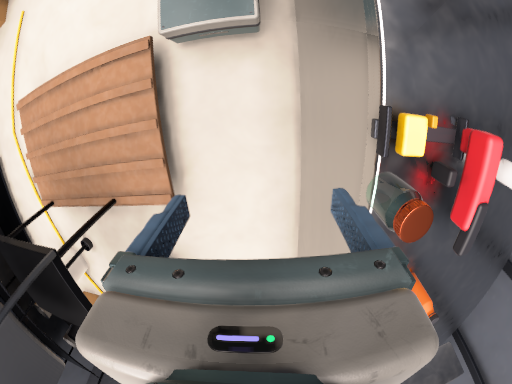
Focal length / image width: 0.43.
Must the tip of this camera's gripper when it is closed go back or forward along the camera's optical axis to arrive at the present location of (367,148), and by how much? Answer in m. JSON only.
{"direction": "forward", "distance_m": 0.166}

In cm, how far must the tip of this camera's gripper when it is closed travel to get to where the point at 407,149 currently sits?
23.2

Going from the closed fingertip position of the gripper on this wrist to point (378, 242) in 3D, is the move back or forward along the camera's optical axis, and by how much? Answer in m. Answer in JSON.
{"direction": "back", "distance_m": 0.069}

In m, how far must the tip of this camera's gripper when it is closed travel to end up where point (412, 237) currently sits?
0.222

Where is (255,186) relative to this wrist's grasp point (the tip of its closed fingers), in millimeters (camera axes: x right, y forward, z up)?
(-5, 1092, 40)

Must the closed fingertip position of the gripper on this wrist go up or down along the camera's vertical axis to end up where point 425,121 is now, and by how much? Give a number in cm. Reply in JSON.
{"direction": "up", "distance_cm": 10.6}

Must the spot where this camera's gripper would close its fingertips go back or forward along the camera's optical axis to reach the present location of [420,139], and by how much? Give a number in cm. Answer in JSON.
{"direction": "forward", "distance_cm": 7.6}

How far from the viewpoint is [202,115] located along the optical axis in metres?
1.087

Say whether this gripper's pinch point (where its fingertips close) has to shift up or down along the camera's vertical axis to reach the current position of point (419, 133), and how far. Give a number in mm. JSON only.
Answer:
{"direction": "up", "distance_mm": 89}

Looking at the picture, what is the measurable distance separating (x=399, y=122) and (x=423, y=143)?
0.047 metres

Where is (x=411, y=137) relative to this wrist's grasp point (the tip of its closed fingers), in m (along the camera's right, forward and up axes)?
(0.210, 0.076, 0.083)

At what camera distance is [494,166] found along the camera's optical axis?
19.3 centimetres

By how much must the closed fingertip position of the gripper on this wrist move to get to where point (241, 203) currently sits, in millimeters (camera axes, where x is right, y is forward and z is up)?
(-89, 1142, -60)

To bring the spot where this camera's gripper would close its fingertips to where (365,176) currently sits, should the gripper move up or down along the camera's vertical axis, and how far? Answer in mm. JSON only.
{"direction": "up", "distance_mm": 35}

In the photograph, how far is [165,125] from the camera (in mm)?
1110

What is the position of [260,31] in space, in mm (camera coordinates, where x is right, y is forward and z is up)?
(22, 889, 801)

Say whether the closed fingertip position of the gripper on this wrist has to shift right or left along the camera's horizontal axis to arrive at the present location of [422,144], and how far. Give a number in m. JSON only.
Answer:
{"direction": "right", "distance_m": 0.233}

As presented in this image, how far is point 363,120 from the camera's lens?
1.215 feet

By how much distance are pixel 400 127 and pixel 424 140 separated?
0.043 m

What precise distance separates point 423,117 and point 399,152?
0.064 metres
